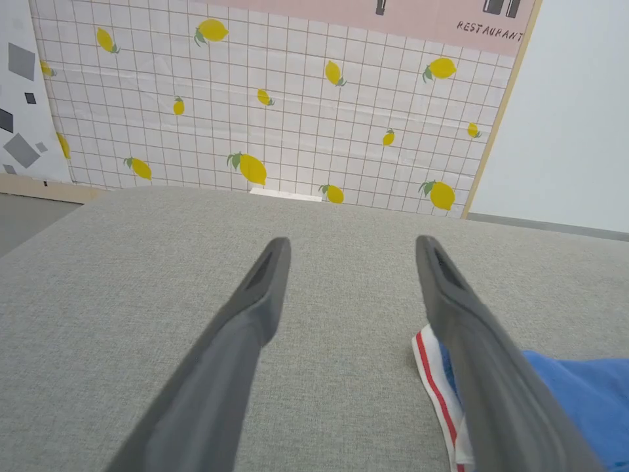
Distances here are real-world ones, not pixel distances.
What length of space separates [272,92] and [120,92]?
42.2 cm

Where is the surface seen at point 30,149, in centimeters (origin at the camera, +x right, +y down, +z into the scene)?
(-87.5, -26.6, 100.4)

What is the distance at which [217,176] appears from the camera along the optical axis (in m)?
1.00

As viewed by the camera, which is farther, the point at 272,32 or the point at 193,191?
the point at 272,32

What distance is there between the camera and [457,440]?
0.19 m

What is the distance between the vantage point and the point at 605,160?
1013mm

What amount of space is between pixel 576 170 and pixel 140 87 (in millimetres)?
1430

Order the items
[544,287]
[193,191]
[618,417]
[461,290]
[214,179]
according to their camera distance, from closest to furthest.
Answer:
1. [461,290]
2. [618,417]
3. [544,287]
4. [193,191]
5. [214,179]

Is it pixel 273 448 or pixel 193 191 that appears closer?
pixel 273 448

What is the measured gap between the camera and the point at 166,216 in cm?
40.0

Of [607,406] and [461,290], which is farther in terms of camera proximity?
[607,406]

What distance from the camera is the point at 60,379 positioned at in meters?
0.22

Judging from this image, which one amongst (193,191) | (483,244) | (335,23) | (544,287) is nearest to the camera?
(544,287)

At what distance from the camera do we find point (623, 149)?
3.235ft

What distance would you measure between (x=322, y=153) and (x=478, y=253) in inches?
24.97

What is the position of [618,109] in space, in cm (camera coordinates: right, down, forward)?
(99.6, -41.6, 92.2)

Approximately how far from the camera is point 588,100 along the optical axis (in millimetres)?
921

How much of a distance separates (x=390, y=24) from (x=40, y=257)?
82.1cm

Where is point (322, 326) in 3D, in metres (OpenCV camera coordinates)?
(0.006, 0.073, 0.262)

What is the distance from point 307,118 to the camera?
0.88m

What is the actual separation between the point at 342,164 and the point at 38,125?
905 mm

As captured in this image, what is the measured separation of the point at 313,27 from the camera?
76.2cm

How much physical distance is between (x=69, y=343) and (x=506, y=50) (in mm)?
1001
